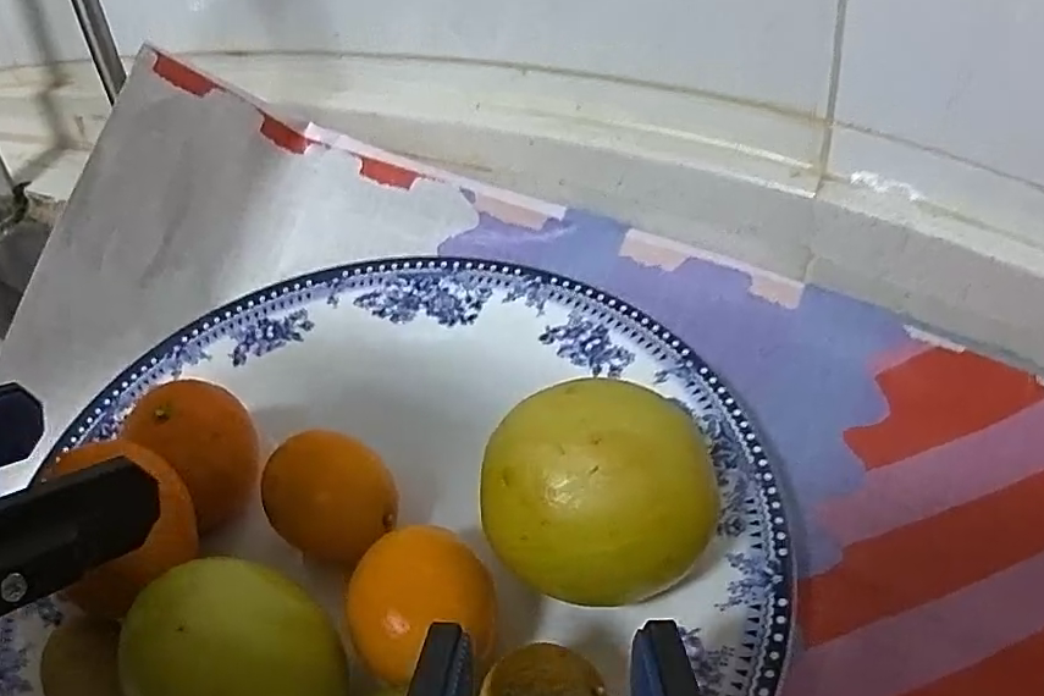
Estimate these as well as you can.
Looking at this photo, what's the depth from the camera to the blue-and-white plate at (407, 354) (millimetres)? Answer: about 229 mm
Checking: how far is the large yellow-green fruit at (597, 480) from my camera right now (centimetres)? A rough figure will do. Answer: about 15 cm
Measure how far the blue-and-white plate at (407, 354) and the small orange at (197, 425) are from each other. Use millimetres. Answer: about 72 mm
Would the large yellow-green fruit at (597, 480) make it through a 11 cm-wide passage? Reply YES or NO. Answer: YES
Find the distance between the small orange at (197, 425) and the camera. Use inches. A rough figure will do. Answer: about 7 in
